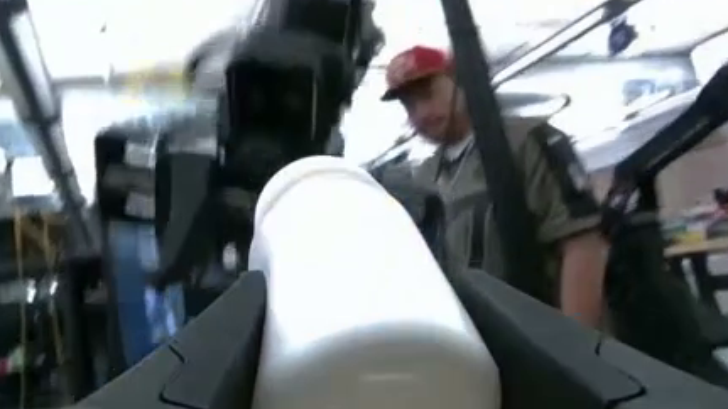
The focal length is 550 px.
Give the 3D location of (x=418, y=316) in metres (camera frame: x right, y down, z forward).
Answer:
(0.007, 0.016, 0.079)

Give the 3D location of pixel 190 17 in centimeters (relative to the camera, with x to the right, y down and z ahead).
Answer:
(-119.7, -128.2, 361.3)

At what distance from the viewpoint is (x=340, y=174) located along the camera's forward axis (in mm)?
124

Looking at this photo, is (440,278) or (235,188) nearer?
(440,278)

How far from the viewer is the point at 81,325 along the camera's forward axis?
112.4 centimetres

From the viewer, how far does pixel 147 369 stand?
6.5cm

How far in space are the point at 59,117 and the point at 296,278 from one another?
132.91 inches

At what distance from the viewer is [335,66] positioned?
272 millimetres

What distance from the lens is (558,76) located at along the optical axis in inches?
181.82

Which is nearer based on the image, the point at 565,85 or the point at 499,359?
the point at 499,359

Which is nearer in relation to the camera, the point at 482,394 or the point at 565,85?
the point at 482,394

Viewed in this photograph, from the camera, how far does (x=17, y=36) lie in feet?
6.450

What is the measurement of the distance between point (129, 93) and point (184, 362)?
4.437 m

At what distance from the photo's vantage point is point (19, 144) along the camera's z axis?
411.4 centimetres

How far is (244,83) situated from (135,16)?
3.679 metres

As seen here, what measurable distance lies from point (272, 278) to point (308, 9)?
0.255 m

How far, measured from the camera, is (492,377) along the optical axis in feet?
0.271

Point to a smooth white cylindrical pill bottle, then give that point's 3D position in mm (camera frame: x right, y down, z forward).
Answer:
[364,332], at (0, 18, 76)
